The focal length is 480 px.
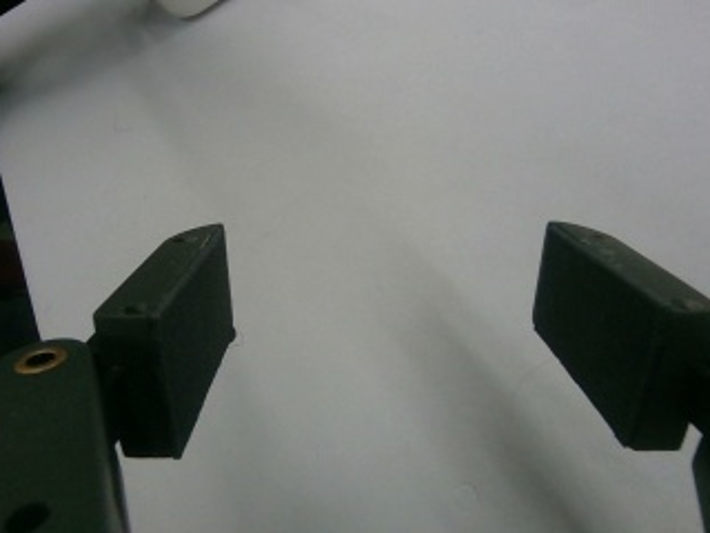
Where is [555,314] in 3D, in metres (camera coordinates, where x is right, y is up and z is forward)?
(0.041, -0.010, 0.098)

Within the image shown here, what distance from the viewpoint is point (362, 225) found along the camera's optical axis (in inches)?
7.45

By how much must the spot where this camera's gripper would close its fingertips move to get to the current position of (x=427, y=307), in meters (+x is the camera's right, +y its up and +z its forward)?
(0.017, -0.007, 0.050)

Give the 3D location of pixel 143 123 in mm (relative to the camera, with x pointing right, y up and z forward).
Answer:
(-123, 83, 277)

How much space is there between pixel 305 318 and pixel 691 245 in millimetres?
127

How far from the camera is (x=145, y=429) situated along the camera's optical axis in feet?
0.243

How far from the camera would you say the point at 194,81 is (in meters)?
0.287

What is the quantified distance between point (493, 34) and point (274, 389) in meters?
0.194

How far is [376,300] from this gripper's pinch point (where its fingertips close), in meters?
0.057

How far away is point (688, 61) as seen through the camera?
190 mm

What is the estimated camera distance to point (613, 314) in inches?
3.14

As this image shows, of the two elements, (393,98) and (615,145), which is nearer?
(615,145)

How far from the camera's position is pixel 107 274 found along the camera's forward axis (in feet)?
0.708

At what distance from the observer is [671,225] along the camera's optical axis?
0.507 ft

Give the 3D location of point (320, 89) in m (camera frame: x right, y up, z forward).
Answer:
(-0.018, 0.090, 0.247)

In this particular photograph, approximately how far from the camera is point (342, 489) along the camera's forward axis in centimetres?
13.7

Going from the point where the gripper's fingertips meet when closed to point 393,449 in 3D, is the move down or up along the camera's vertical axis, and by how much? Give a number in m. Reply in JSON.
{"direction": "down", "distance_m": 0.047}

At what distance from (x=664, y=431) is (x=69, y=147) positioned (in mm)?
320

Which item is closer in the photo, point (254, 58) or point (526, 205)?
point (526, 205)

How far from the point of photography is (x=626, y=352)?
0.076 metres

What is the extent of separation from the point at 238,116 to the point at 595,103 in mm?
170

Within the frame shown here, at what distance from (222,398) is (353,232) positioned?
0.078 m

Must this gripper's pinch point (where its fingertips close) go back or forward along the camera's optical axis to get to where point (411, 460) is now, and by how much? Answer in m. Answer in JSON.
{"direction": "forward", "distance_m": 0.024}

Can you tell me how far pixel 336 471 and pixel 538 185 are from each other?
0.121 metres

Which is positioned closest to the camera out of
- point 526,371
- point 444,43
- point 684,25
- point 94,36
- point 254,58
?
point 526,371

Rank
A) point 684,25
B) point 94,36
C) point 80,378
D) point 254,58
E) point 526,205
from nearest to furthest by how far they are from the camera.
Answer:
point 80,378, point 526,205, point 684,25, point 254,58, point 94,36
